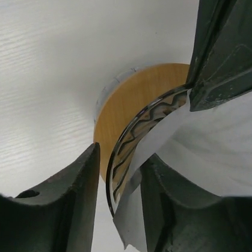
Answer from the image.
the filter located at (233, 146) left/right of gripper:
right
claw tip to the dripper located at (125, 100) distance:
4 centimeters
